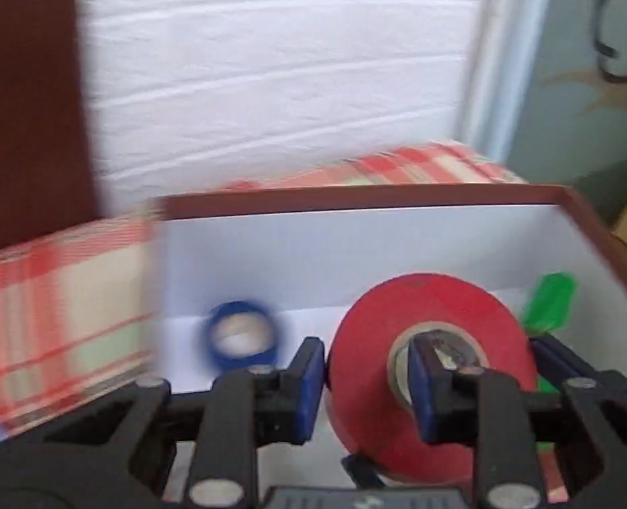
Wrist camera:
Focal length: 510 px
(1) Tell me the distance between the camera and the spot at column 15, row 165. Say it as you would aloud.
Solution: Thirty-seven centimetres.
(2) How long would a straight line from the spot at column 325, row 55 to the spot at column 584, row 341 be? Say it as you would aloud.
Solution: Thirty-eight centimetres.
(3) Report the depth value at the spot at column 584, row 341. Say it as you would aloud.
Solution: Thirty-one centimetres.
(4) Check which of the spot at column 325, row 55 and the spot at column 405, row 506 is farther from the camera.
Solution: The spot at column 325, row 55.
